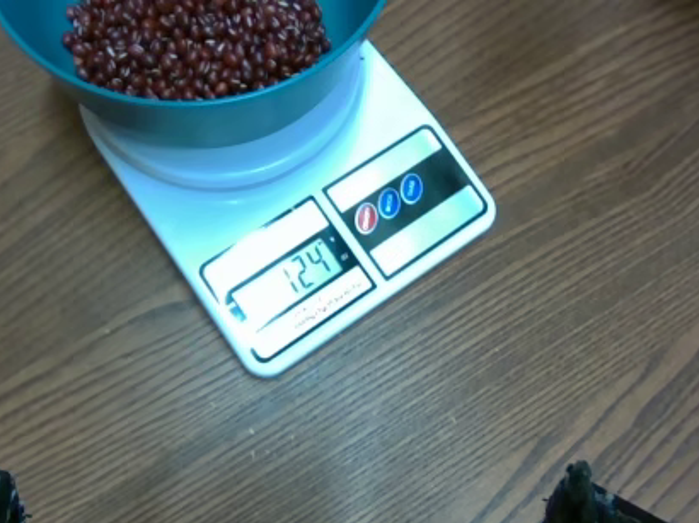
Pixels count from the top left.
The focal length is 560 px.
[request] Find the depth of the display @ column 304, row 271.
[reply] Estimated at 0.267 meters.
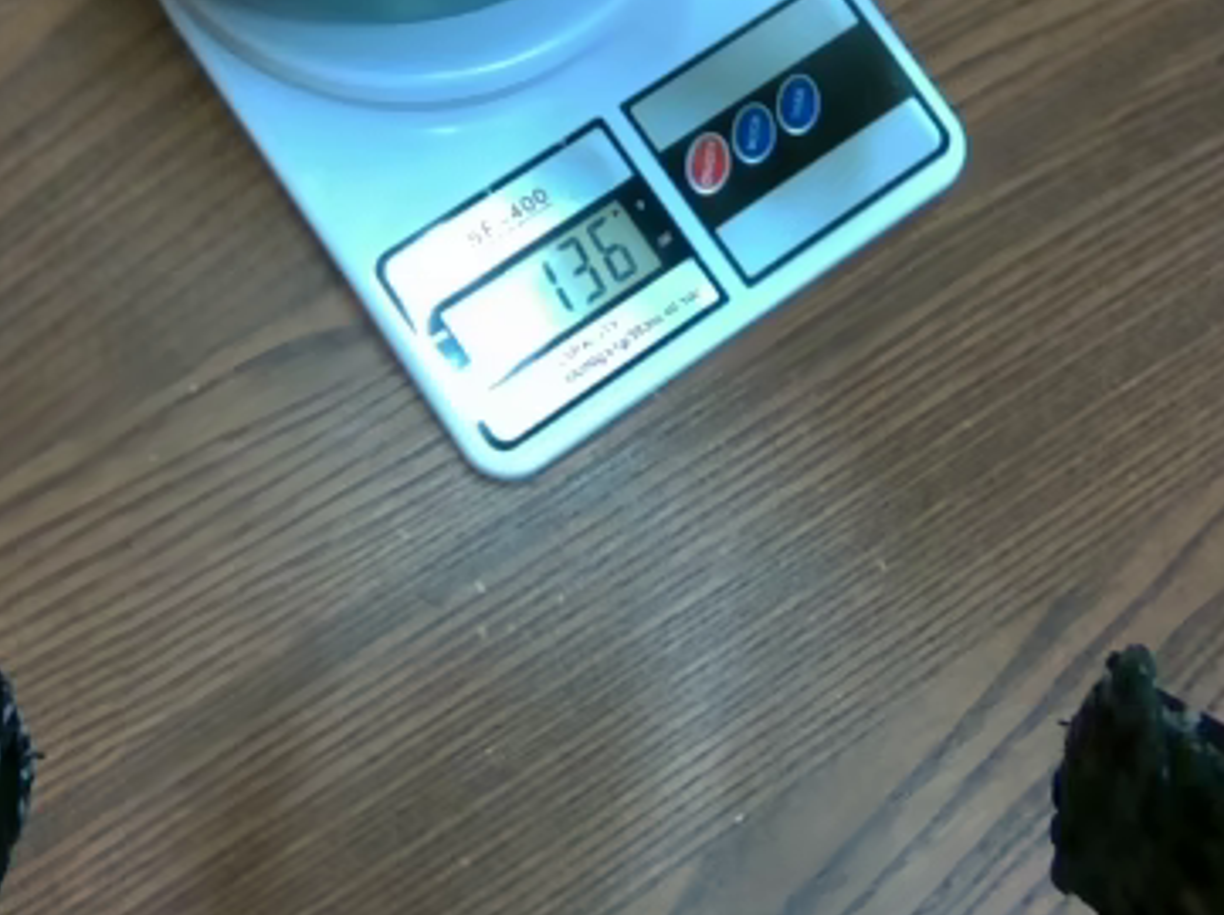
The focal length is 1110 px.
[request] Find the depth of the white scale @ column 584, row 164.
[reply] Estimated at 0.271 meters.
